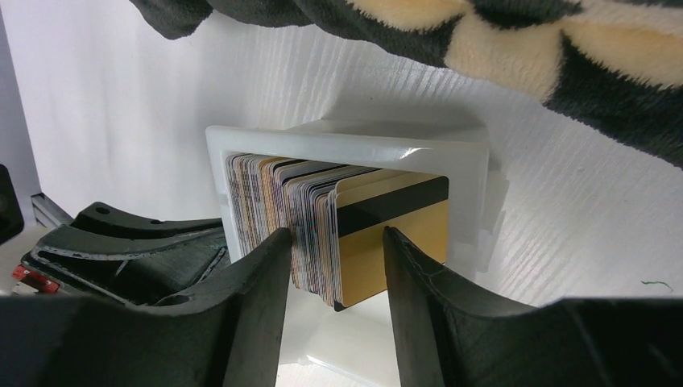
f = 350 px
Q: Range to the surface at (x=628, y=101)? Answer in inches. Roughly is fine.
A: 4 in.
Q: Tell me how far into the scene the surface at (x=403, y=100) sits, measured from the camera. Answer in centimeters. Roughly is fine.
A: Close to 18 cm.
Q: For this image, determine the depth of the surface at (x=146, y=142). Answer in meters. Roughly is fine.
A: Around 0.32 m.
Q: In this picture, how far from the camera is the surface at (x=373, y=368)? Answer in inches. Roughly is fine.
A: I'd estimate 9 in.
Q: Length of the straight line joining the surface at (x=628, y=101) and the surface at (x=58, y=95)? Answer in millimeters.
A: The distance is about 482 mm.
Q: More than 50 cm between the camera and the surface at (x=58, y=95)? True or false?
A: False
